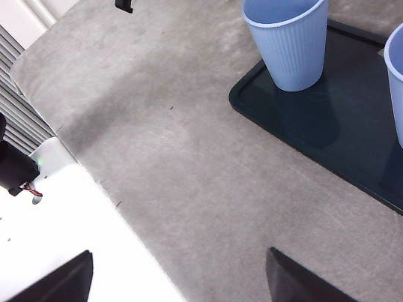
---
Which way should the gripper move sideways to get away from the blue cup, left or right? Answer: left
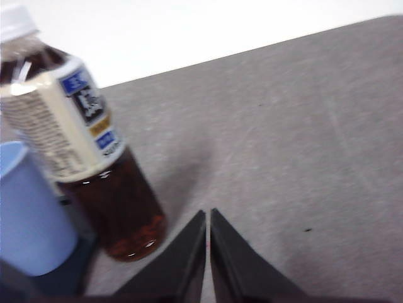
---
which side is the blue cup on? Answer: left
